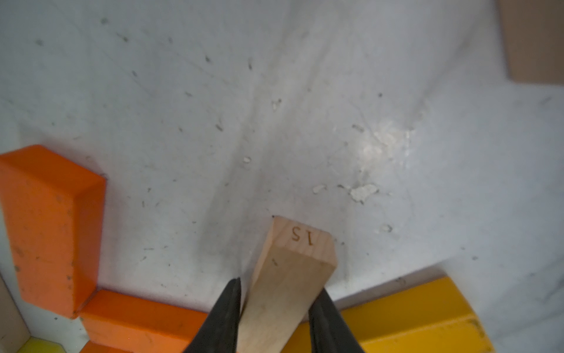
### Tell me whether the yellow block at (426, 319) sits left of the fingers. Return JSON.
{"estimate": false}

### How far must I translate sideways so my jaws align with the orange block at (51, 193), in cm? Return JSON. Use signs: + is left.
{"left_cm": 8.0}

